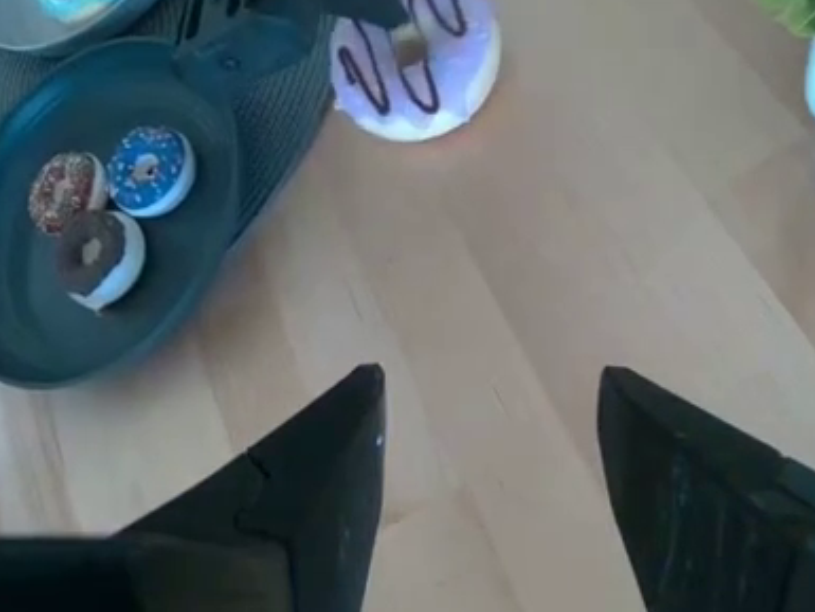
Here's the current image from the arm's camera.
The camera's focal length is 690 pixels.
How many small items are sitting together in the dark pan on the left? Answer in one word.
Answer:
Three
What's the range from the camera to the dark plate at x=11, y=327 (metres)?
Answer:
About 0.363 m.
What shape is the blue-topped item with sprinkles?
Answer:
A round ring
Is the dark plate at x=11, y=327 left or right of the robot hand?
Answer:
Left.
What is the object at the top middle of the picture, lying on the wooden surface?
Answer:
It is a toy donut with pale purple icing and dark zigzag lines.
